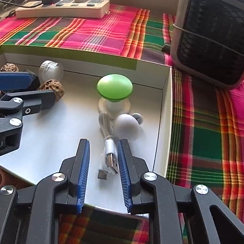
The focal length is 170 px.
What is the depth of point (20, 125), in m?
0.090
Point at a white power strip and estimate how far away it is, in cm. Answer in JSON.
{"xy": [63, 9], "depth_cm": 35.2}
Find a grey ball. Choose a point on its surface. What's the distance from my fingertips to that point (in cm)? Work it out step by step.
Where the fingertips would meet: at (103, 148), depth: about 12.9 cm
Grey ball: at (127, 128), depth: about 13.7 cm
Ahead = object depth - fingertip depth = 13.7 - 12.9 = 0.8 cm
Right of the fingertips: about 2.0 cm
Down from the fingertips: about -1.4 cm
Straight-line distance = sqrt(ahead^2 + right^2 + down^2) = sqrt(0.8^2 + 2.0^2 + (-1.4)^2) = 2.6 cm
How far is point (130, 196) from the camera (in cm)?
6.5
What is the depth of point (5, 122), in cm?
8.7
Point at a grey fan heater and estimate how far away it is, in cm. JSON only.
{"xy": [217, 32], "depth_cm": 15.0}
